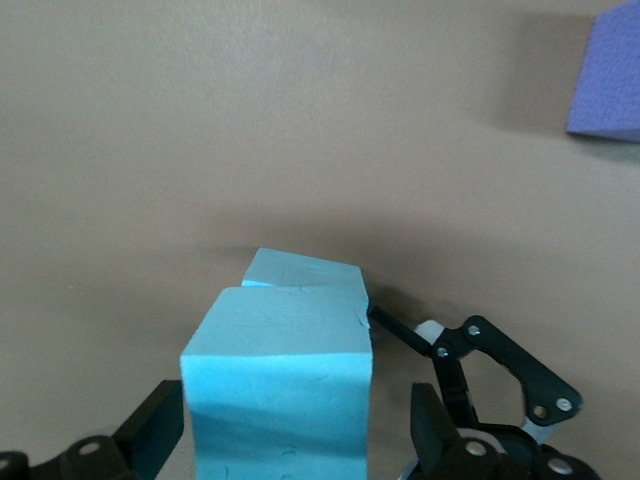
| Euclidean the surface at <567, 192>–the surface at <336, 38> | 15.9 centimetres |
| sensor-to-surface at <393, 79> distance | 21.2 centimetres |
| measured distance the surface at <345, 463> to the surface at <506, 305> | 16.4 centimetres |
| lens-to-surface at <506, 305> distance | 24.3 centimetres |
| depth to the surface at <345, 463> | 12.4 centimetres |
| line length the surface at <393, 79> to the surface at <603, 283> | 18.0 centimetres |
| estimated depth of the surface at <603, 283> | 23.9 centimetres |
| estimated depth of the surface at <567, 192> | 22.5 centimetres |
